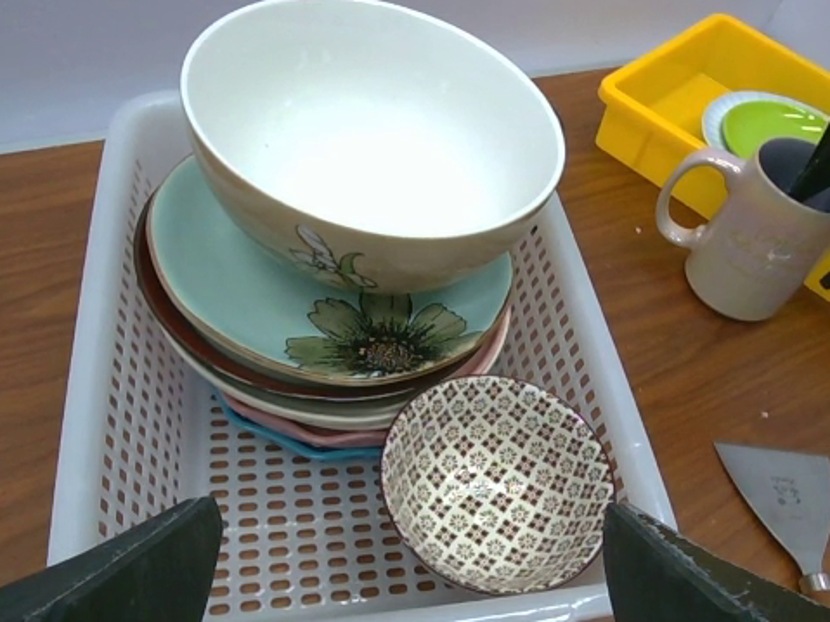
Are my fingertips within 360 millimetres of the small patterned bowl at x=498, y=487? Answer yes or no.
yes
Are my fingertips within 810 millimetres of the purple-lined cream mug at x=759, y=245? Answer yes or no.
yes
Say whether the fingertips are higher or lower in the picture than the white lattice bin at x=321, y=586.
higher
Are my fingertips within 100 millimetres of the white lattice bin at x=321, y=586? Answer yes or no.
no
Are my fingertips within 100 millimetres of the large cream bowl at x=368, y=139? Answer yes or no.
no
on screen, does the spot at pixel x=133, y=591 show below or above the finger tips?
below
